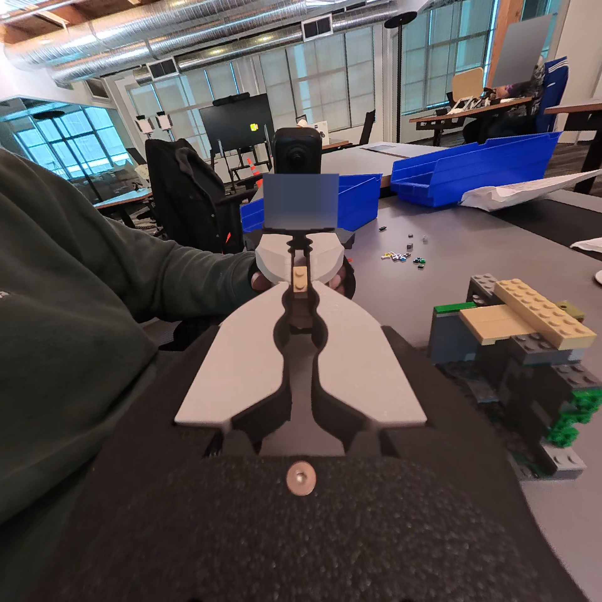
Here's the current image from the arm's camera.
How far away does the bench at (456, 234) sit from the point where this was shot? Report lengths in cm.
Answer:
48.9
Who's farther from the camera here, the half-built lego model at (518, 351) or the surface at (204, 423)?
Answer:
half-built lego model at (518, 351)
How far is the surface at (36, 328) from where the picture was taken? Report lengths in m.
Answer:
0.190
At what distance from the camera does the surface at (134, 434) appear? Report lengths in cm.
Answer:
6.1
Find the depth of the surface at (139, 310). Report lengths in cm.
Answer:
39.6
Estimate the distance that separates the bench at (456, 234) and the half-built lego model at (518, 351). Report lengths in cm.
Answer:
40.5
